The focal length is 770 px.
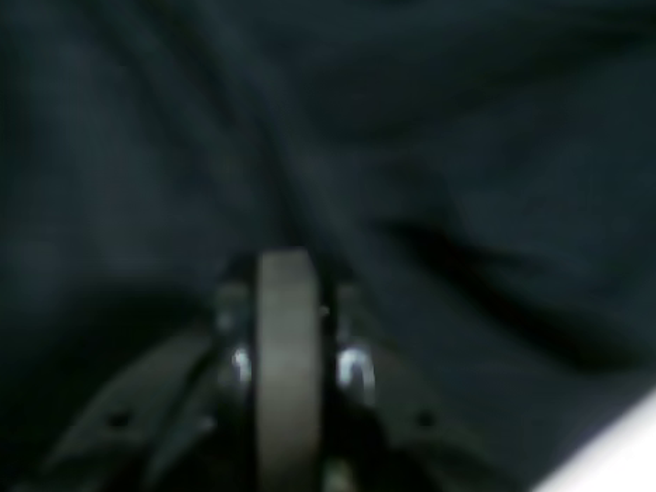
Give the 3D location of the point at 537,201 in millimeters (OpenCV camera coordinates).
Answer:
(48, -10, 181)

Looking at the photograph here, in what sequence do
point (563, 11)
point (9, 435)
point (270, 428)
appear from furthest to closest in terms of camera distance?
1. point (563, 11)
2. point (9, 435)
3. point (270, 428)

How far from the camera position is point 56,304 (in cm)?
14.5

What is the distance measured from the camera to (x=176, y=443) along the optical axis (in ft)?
0.269

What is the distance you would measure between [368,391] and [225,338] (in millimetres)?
21

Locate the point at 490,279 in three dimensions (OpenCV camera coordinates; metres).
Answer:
(0.036, 0.008, 0.173)

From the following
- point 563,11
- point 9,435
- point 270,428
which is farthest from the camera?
point 563,11

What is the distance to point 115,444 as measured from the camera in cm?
7.9

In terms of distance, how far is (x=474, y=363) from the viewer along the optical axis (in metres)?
0.170

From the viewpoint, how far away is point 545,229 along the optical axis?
17.9 centimetres

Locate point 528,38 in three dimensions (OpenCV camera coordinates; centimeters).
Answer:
(4.7, -4.9, 18.9)

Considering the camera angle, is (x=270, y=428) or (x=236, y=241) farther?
(x=236, y=241)

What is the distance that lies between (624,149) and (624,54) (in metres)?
0.025

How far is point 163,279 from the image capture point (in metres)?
0.153

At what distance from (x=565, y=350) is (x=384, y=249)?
0.156ft

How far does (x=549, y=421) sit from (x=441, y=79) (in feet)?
0.266

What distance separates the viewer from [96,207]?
0.499 ft

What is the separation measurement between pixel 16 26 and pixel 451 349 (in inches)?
4.49

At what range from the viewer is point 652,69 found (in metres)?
0.201

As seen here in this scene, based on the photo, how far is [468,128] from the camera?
0.184 m

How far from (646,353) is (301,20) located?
0.359 ft

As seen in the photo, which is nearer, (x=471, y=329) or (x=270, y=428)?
(x=270, y=428)
